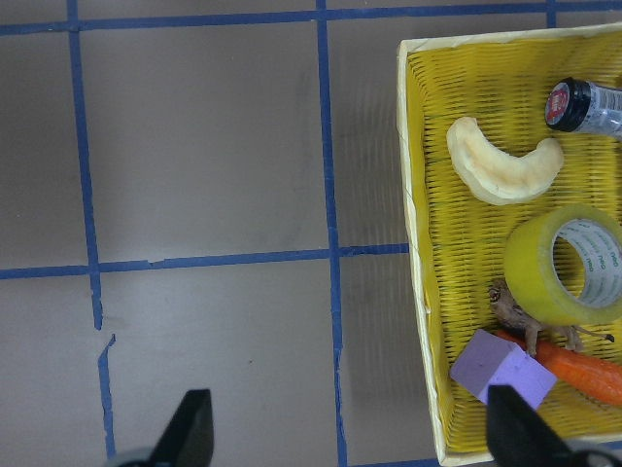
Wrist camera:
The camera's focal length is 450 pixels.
Which is closest to the camera between the surface at (526, 417) and the tape at (530, 274)? Reply in plain English.
Answer:
Of the two, the surface at (526, 417) and the tape at (530, 274), the one nearest the camera is the surface at (526, 417).
Is the surface at (119, 410) at less than 1000 mm from the camera?
Answer:
yes
Depth to the purple block at (502, 367), please. Report lengths in millimetres. Reply in plain English.
Answer:
The distance from the camera to the purple block at (502, 367) is 405 mm.
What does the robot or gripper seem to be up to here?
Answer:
Probably picking up or sorting objects
What is the distance between the yellow tray at (420, 243) and the purple block at (502, 367), measured point to point? Report lengths in millimetres. Reply in plain English.
Answer:
The direct distance between the yellow tray at (420, 243) and the purple block at (502, 367) works out to 134 mm.
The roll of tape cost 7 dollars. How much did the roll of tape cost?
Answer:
7 dollars
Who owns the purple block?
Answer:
The photo can't tell me who owns it.
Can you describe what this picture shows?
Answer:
A gripper is over a grey surface marked with blue lines, beside a yellow bin holding a banana-shaped item, a roll of tape, a purple block, a bottle and a few other things.
